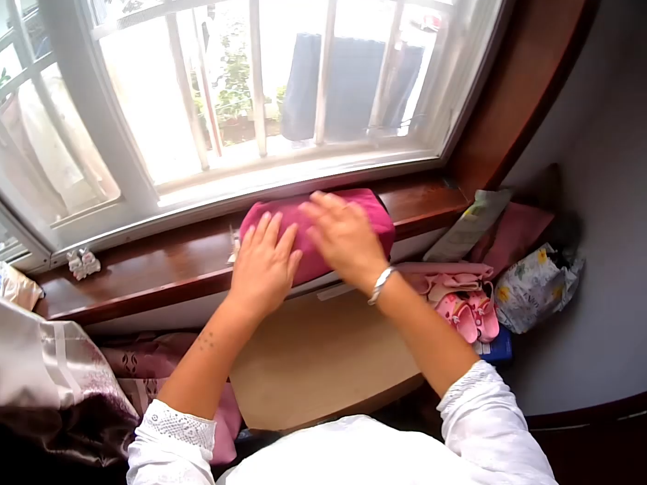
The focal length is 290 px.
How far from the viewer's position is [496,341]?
2.121ft

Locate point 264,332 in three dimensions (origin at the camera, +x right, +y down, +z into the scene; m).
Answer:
(-0.123, 0.188, 0.567)

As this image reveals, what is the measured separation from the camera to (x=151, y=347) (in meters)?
0.508

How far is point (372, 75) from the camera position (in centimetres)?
56.9

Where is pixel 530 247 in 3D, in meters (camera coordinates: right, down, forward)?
(0.562, 0.013, 0.625)

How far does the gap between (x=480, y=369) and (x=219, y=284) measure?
410 millimetres

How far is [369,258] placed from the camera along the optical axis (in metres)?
0.393

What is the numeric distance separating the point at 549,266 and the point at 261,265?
2.069ft

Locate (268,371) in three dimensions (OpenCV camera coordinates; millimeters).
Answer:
(-106, 255, 515)

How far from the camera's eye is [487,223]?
0.599 m

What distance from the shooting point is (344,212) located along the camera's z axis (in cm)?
43.7

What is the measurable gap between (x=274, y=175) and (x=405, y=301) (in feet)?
1.066

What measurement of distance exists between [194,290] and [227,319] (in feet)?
0.429

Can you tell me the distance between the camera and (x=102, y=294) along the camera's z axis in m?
0.426

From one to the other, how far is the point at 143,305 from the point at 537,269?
0.831 metres

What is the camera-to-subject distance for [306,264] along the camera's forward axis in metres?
0.550

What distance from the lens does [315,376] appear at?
516 millimetres
